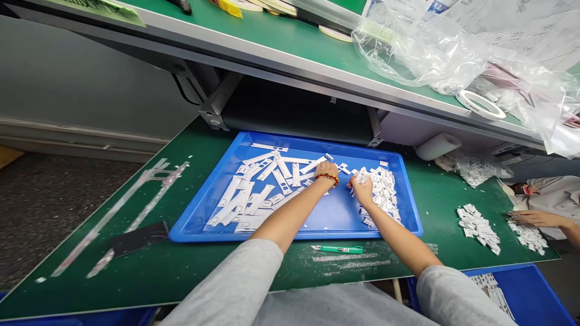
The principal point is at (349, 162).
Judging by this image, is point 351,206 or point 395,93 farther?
point 351,206

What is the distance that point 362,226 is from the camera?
1.462ft

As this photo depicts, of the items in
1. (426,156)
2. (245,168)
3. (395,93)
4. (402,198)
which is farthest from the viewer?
(426,156)

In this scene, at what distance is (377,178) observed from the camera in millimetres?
560

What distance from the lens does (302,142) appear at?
1.817ft

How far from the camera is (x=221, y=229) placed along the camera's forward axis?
13.41 inches

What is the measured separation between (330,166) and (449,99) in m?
0.36

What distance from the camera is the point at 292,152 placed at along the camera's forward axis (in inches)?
20.43

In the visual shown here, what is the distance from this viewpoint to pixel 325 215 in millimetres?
432

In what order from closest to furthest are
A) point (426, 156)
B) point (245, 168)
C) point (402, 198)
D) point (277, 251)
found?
point (277, 251)
point (245, 168)
point (402, 198)
point (426, 156)

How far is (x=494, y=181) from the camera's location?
85.7cm

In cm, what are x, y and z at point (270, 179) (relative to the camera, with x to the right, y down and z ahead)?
(-23.9, 6.9, 44.6)

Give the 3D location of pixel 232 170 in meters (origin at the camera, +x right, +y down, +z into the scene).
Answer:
(-0.334, 0.033, 0.423)

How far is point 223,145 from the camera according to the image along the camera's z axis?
46.8 cm

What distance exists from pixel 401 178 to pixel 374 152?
16.9 centimetres

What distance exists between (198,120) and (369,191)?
0.61m

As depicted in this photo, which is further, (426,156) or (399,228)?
(426,156)

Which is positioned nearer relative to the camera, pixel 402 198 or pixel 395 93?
pixel 395 93

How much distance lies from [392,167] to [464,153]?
40.5 cm

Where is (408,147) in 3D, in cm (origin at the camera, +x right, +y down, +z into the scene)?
(31.9, -10.1, 79.2)

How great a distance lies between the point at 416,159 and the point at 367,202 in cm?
50.0

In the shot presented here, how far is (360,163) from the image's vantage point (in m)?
0.59

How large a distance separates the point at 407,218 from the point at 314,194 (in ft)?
1.15
